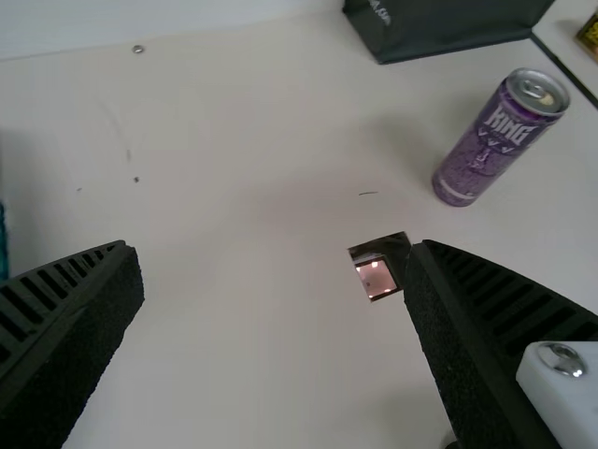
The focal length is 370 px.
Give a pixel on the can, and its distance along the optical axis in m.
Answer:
[500, 139], 0.323 m

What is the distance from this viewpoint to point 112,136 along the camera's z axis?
0.415 metres

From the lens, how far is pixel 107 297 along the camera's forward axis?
9.6 centimetres

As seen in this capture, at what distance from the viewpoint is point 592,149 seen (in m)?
0.491

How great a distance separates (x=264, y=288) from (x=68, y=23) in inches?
15.75

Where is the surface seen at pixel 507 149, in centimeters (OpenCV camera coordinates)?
(18.9, -6.3, 32.8)

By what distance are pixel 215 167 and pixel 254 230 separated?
90mm

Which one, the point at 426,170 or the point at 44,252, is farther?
the point at 426,170

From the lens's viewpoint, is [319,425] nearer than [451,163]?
Yes

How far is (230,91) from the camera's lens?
1.528 feet

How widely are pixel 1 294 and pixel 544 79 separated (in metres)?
0.381

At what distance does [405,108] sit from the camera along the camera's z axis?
1.597 feet

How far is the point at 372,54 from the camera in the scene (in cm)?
52.7

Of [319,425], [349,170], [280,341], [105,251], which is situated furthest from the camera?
[349,170]

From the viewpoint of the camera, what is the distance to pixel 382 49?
0.510 m

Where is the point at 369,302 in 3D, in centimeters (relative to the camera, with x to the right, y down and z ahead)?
(7.0, 8.3, 36.0)

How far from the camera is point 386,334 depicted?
0.347 meters

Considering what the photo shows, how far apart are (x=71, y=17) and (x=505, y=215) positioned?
1.866ft
